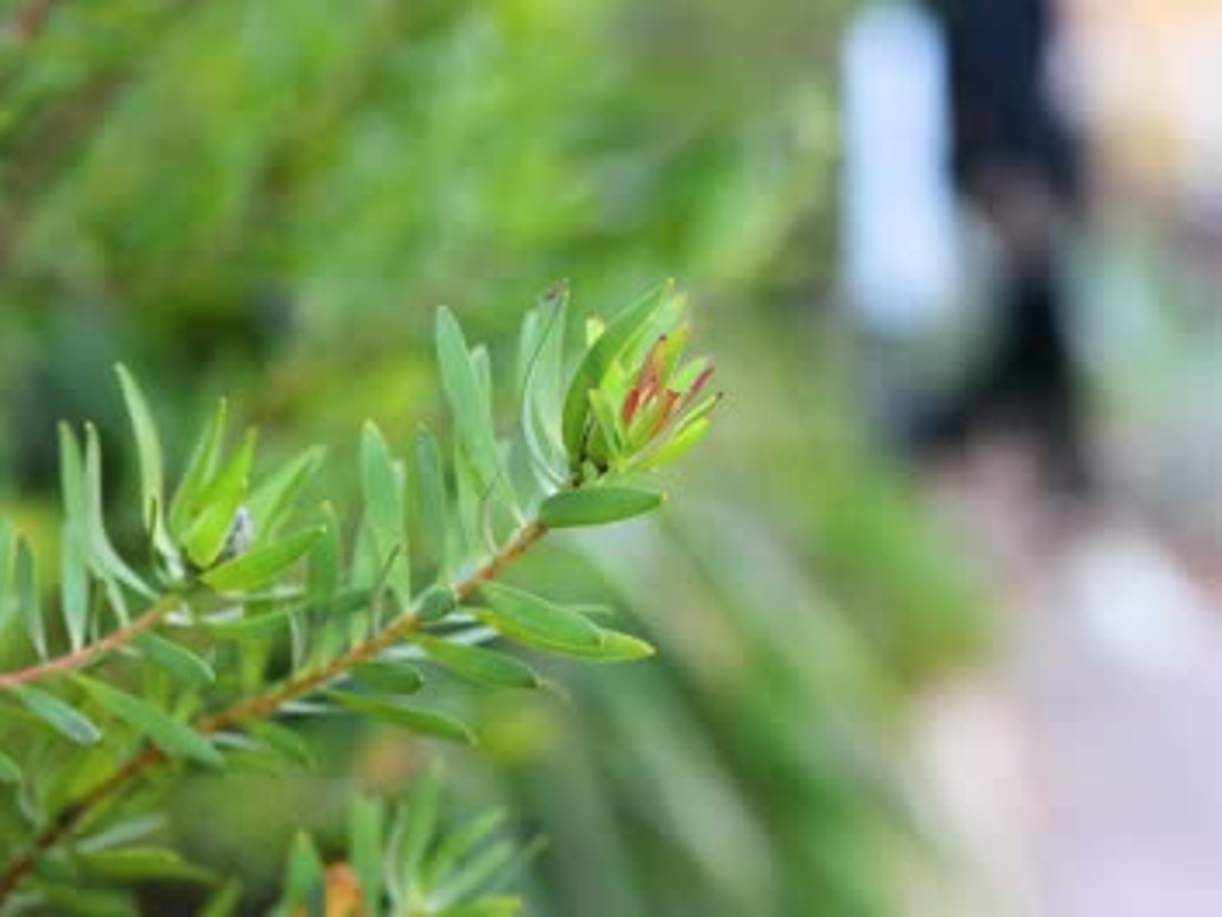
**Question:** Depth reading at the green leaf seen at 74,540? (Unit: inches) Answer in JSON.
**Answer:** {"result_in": 26.2}

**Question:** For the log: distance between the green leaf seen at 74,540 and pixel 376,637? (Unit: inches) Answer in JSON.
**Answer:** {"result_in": 2.2}

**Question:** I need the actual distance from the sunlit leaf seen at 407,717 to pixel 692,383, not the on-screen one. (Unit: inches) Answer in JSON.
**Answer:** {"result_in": 3.2}

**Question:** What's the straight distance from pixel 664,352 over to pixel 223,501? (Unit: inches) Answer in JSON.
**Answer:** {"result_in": 3.3}

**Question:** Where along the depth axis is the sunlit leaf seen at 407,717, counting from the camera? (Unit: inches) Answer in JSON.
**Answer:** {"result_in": 26.0}

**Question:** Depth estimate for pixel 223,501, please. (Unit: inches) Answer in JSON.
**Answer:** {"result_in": 25.5}

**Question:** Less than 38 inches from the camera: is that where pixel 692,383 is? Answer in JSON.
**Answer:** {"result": true}

